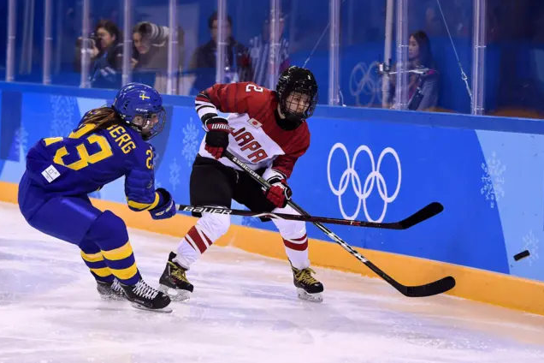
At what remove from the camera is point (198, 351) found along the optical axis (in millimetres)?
6687

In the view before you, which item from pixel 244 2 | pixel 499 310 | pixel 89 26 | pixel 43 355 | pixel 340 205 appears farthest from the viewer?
pixel 89 26

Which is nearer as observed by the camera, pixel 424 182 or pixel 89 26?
pixel 424 182

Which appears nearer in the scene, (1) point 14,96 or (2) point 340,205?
(2) point 340,205

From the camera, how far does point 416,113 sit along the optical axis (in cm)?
972

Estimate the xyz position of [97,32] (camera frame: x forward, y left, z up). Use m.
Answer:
(14.42, 1.23, 1.05)

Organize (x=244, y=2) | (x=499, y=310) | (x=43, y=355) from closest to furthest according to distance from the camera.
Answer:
(x=43, y=355) < (x=499, y=310) < (x=244, y=2)

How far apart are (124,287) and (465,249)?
73.3 inches

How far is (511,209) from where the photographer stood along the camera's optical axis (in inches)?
340

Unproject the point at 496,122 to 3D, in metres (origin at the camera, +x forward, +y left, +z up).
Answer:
(8.84, -0.97, 0.25)

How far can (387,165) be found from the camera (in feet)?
32.4

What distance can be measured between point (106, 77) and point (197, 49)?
1480mm

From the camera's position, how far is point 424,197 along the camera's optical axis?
948 cm

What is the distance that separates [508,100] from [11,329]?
2.94 meters

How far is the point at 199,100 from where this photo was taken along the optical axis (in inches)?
337

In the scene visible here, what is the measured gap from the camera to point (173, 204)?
7914 millimetres

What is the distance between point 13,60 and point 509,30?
706cm

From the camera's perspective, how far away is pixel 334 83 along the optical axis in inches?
435

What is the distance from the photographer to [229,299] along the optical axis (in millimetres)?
8570

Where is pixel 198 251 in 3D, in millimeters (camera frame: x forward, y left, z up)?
(8437, 301, -287)

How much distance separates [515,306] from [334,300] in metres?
0.79

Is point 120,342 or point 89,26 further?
point 89,26

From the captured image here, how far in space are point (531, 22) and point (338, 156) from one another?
1.75 meters
